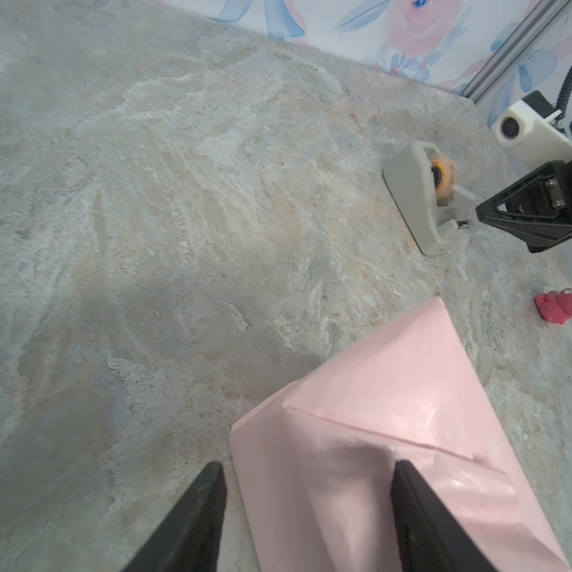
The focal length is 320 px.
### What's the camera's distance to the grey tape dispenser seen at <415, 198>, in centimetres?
Approximately 36.5 centimetres.

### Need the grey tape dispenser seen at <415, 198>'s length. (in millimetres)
Estimated 122 millimetres.

